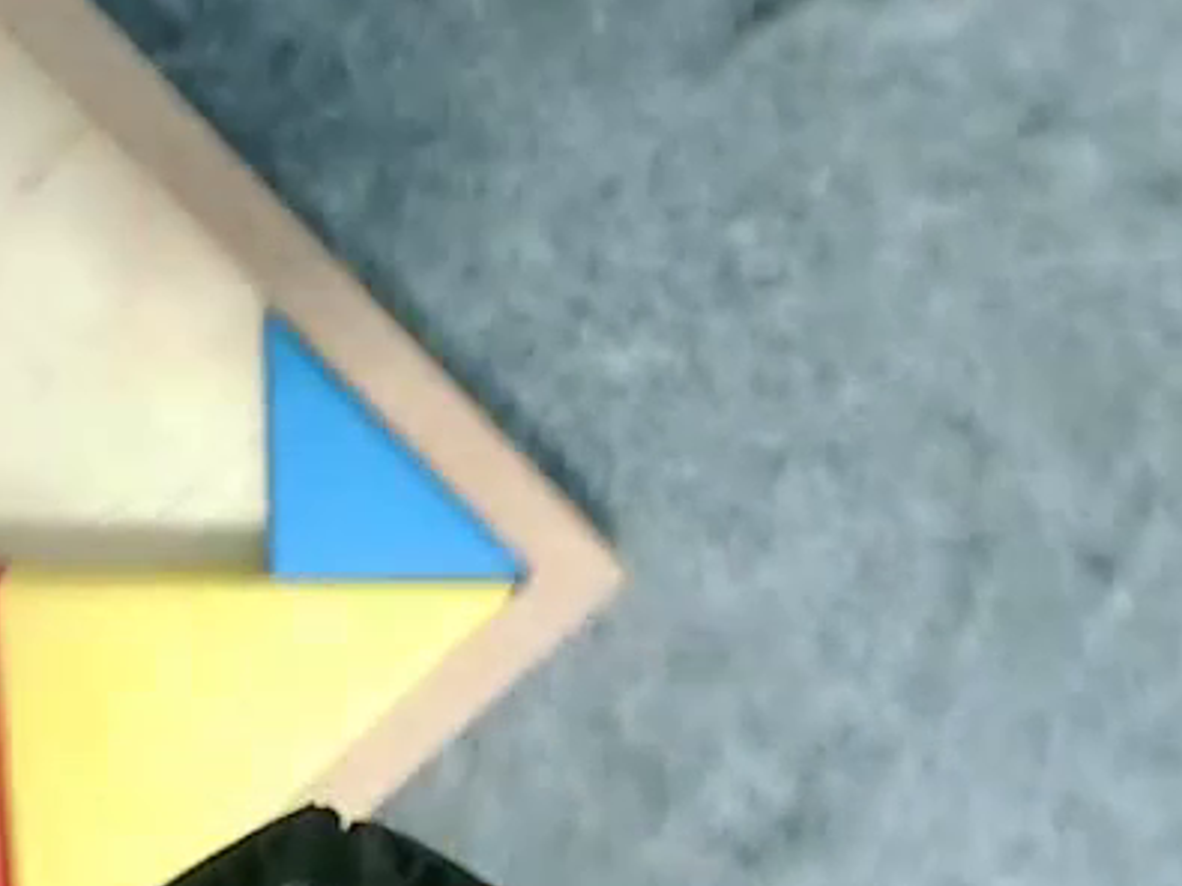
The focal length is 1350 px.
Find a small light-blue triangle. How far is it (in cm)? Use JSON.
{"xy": [357, 507], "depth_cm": 17.7}
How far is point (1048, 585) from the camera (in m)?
0.193
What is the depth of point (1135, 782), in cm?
20.2
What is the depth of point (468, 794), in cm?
19.8
